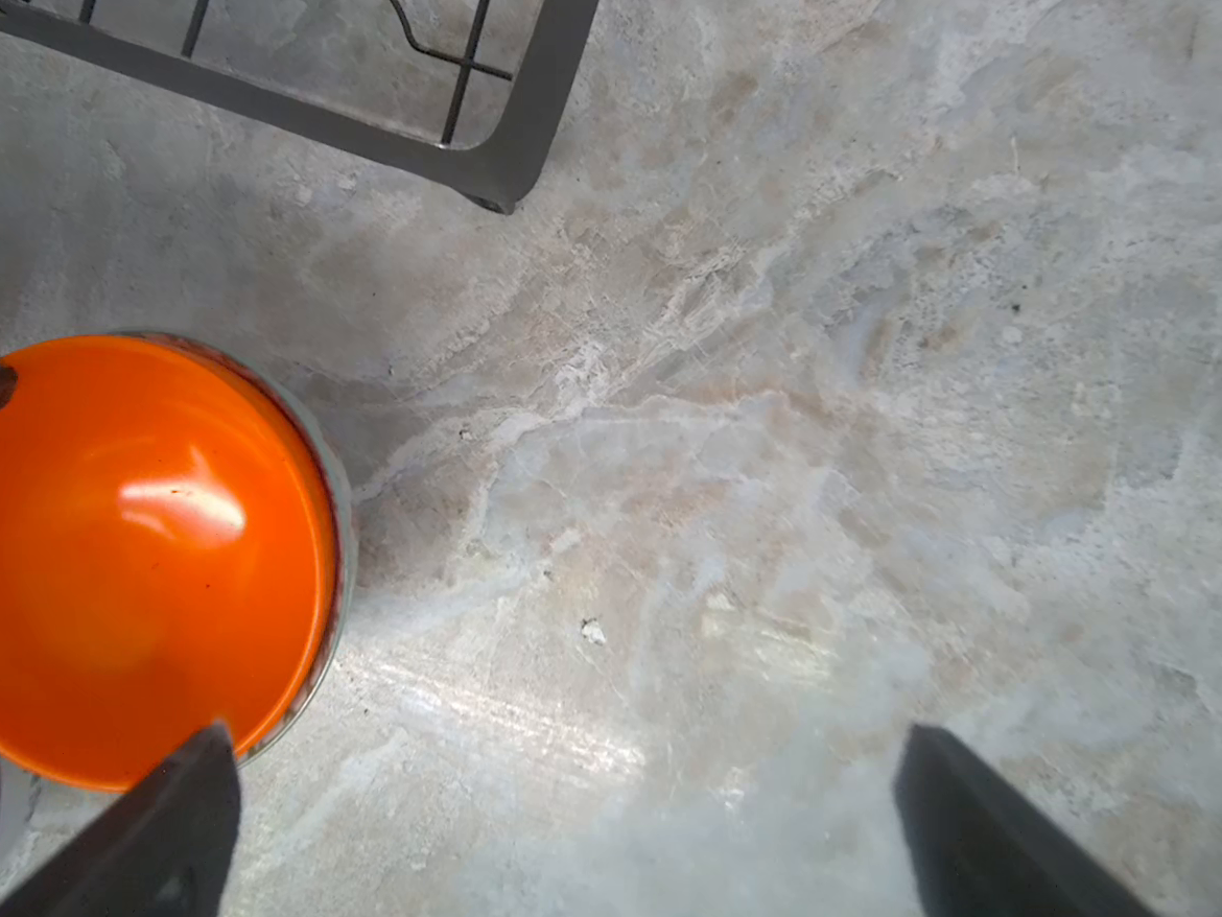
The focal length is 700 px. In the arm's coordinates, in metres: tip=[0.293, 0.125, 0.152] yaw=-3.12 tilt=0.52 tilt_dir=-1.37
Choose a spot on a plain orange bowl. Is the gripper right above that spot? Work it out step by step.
Plain orange bowl: pixel (118, 528)
Spot straight below the gripper: (608, 546)
Offset right in the image ≈ -0.130 m
Offset up in the image ≈ 0.014 m
Image right, in the arm's axes = (cos(yaw), sin(yaw)) = (cos(-3.12), sin(-3.12)) = (-1.000, -0.022)
Image up, in the arm's axes = (-sin(yaw), cos(yaw)) = (0.022, -1.000)
Move = offset right × image right + offset up × image up = -0.130 × (-1.000, -0.022) + 0.014 × (0.022, -1.000) = (0.130, -0.011) m
New position = tip + move = (0.293, 0.125) + (0.130, -0.011) = (0.423, 0.114) m
Length of the move = √(0.130² + (-0.011)²) = 0.130 m
Lined up (within 0.02 m)? 0.130 ≥ 0.02, so no
